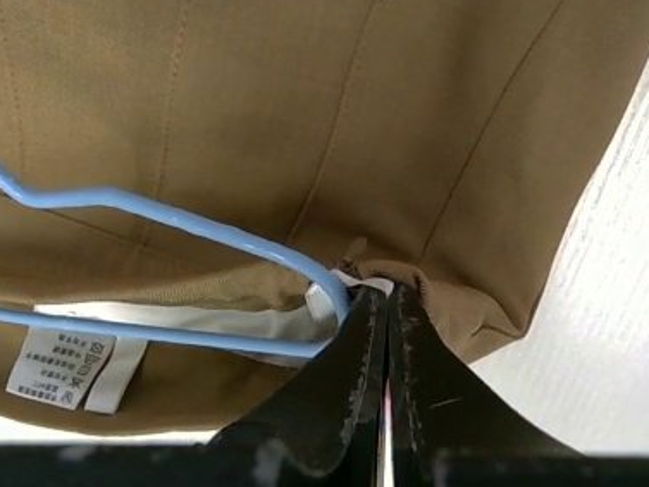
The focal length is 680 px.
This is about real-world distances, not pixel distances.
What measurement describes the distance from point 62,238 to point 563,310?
0.172m

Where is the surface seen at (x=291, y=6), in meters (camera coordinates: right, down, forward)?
(-0.009, -0.069, 0.203)

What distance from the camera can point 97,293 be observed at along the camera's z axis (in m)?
0.239

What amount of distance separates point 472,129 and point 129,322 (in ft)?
0.449

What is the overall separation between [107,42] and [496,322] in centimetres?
14.7

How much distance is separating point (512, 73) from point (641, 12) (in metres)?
0.037

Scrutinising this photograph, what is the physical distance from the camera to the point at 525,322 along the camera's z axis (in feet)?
0.707

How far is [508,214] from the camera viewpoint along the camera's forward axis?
200 millimetres

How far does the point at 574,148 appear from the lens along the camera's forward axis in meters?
0.193

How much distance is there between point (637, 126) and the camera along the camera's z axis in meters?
0.202

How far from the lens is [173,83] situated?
0.699ft

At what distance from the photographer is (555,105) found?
190mm

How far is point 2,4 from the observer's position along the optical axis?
0.723 feet

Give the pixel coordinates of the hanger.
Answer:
(90, 198)

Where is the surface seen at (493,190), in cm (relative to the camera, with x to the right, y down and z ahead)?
(5.0, -1.6, 19.9)

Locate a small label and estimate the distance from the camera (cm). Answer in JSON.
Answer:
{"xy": [73, 369], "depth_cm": 25.2}
